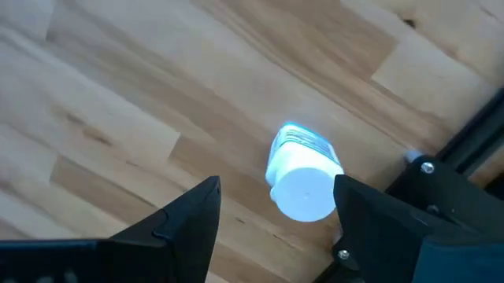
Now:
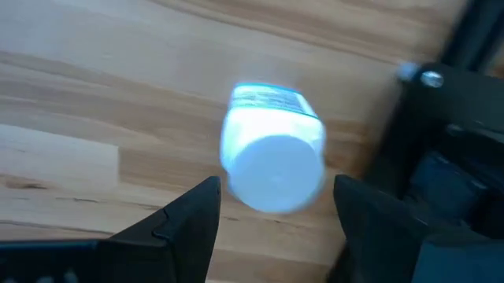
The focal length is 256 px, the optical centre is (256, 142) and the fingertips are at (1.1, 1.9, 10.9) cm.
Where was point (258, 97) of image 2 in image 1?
[304, 138]
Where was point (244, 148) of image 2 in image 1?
[293, 170]
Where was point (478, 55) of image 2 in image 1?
[465, 162]
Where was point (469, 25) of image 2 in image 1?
[465, 140]
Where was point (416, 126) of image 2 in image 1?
[407, 197]
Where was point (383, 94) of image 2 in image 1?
[390, 166]
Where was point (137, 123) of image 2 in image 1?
[202, 122]
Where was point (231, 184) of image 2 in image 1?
[270, 194]
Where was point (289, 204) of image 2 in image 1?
[310, 219]
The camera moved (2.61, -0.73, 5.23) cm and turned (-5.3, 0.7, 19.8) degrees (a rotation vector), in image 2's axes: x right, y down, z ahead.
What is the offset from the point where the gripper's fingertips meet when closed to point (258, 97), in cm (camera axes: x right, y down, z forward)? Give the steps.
Same point in image 1: (304, 138)
Lens distortion: small
Corrected for the turn = (304, 138) rotated by (5.3, -0.7, -19.8) degrees = (293, 99)
Shift in x = 293 − 258 = 35 px
Pixels from centre = 293 − 256 = 37 px
Depth = (focal length × move right − pixels from centre × move ahead) ÷ shift = (256 × 2.61 − 37 × 5.23) ÷ 35 = (668.16 − 193.51) ÷ 35 = 474.65 ÷ 35 = 13.6 cm
Right of the camera = (x − centre x) × depth ÷ focal length = (258 − 256) × 13.6 ÷ 256 = 0.1 cm
Down from the camera = (y − centre y) × depth ÷ focal length = (97 − 142) × 13.6 ÷ 256 = -2.4 cm
Offset = (right, down, depth) − fingertips = (0.1, -2.4, 13.6) − (1.1, 1.9, 10.9) = (-1.0, -4.3, 2.7) cm
If I closed now, would that point be between the fingertips? no
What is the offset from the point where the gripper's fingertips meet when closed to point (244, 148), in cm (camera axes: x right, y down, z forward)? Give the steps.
Same point in image 1: (293, 170)
Lens distortion: small
Corrected for the turn = (293, 170) rotated by (5.3, -0.7, -19.8) degrees = (293, 133)
Shift in x = 293 − 244 = 49 px
Pixels from centre = 293 − 256 = 37 px
Depth = (focal length × move right − pixels from centre × move ahead) ÷ shift = (256 × 2.61 − 37 × 5.23) ÷ 49 = (668.16 − 193.51) ÷ 49 = 474.65 ÷ 49 = 9.7 cm
Right of the camera = (x − centre x) × depth ÷ focal length = (244 − 256) × 9.7 ÷ 256 = -0.5 cm
Down from the camera = (y − centre y) × depth ÷ focal length = (148 − 142) × 9.7 ÷ 256 = 0.2 cm
Offset = (right, down, depth) − fingertips = (-0.5, 0.2, 9.7) − (1.1, 1.9, 10.9) = (-1.6, -1.7, -1.2) cm
If I closed now, would that point be between the fingertips? no
